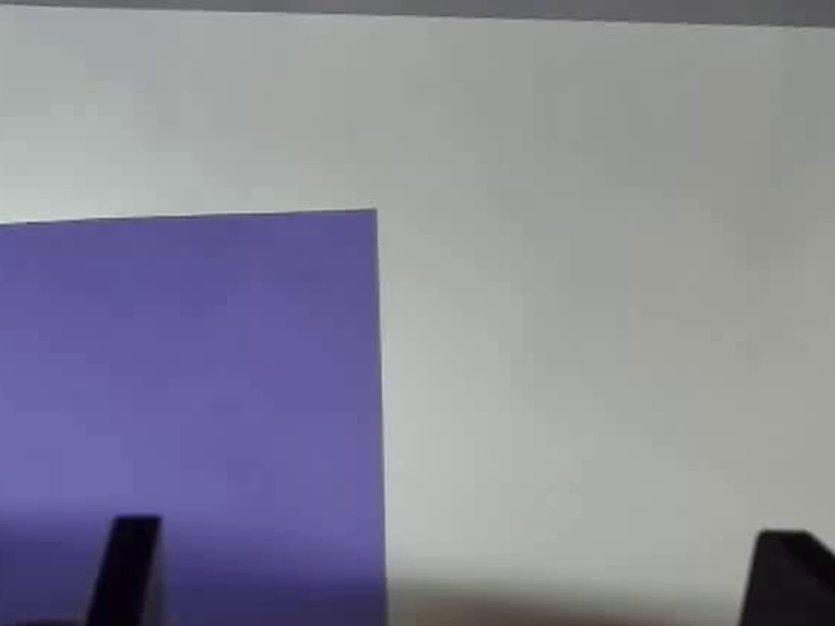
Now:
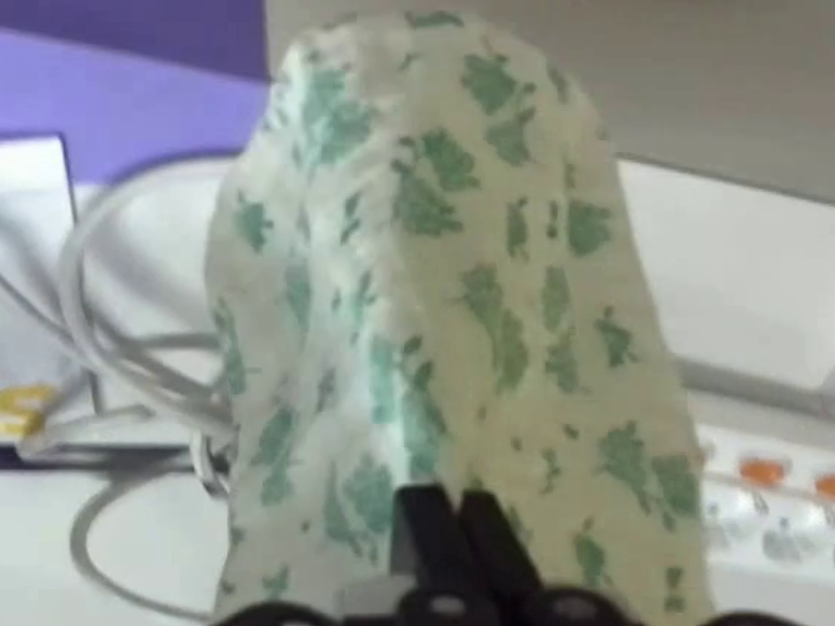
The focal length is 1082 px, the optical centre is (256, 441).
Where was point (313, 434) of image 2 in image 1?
out of view
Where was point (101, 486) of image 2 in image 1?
out of view
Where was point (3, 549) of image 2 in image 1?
out of view
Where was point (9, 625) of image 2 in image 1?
out of view
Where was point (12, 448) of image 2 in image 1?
out of view
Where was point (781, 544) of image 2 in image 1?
out of view
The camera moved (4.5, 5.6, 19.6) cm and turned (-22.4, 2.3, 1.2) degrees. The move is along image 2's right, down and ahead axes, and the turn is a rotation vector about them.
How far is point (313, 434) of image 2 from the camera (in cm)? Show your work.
In image 1: out of view, so can't triangulate
Depth ≈ 19.5 cm
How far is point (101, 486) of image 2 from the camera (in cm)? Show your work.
In image 1: out of view, so can't triangulate
Depth ≈ 56.3 cm
